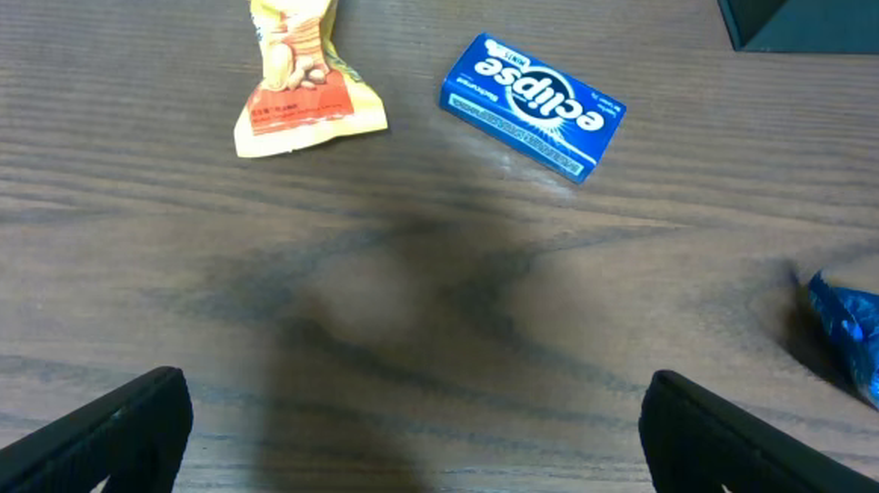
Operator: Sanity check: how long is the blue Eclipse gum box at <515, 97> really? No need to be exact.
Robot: ~75 millimetres
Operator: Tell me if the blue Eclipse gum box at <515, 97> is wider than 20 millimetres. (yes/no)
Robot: Yes
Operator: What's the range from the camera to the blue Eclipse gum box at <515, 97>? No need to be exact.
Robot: ~216 millimetres
